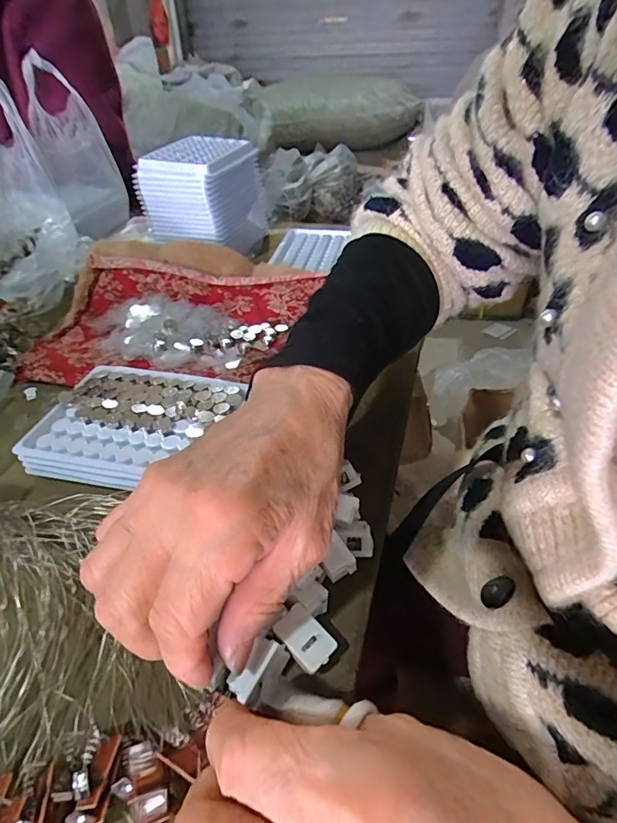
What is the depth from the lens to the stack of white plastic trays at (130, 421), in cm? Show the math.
Edges: (13, 452), (245, 386)
Physical size across the view ≈ 16.4 cm
Size in the image = √((245 − 13)² + (452 − 386)²) = 241 px
Focal length ≈ 460 px
Distance from the camera = focal length × physical size ÷ size in the image = 460 × 16.4 ÷ 241 = 31.3 cm
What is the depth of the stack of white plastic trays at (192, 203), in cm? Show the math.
Edges: (135, 186), (261, 186)
Physical size across the view ≈ 15.0 cm
Size in the image = 261 − 135 = 126 px
Distance from the camera = focal length × physical size ÷ size in the image = 460 × 15.0 ÷ 126 = 54.8 cm
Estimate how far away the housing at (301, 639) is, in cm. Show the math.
Edges: (282, 615), (327, 663)
Physical size across the view ≈ 3.0 cm
Size in the image = √((327 − 282)² + (663 − 615)²) = 66 px
Distance from the camera = focal length × physical size ÷ size in the image = 460 × 3.0 ÷ 66 = 20.9 cm
